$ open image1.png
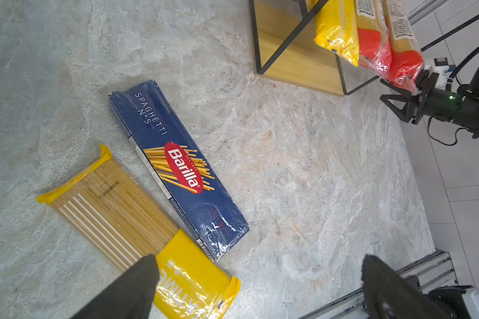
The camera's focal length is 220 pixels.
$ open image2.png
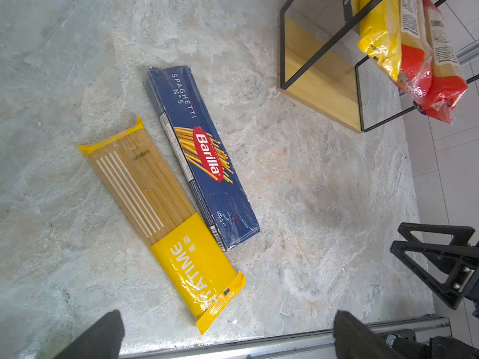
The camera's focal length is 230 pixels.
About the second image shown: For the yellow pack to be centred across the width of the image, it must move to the right.
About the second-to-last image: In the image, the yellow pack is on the right.
